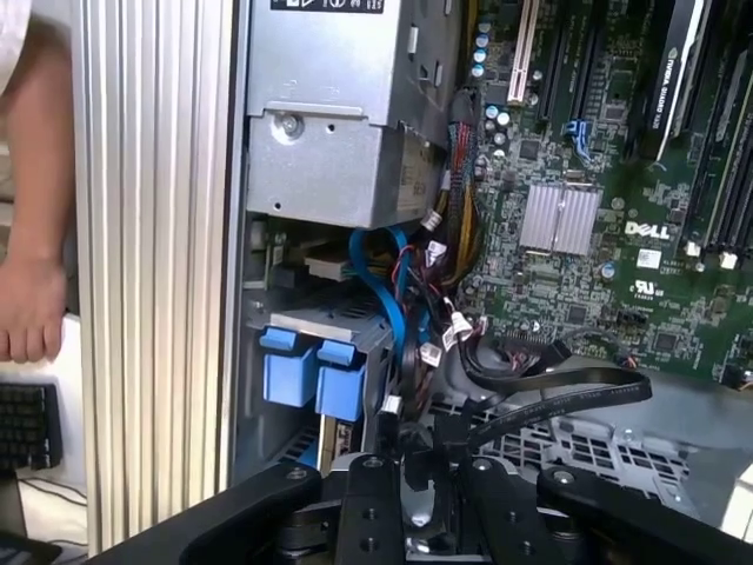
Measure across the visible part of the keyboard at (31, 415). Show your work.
Actual span ≈ 12.6 cm
Endpoints: (31, 385), (31, 469)
Span in pixels = 469 − 385 = 84 px
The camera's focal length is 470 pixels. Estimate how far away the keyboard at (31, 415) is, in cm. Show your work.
Distance = focal length × actual span ÷ span in pixels = 470 × 12.6 ÷ 84 = 70.5 cm
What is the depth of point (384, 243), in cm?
29.7
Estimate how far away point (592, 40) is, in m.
0.28
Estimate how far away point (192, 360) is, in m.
0.45
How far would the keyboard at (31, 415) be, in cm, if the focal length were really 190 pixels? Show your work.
Distance = focal length × actual span ÷ span in pixels = 190 × 12.6 ÷ 84 = 28.5 cm
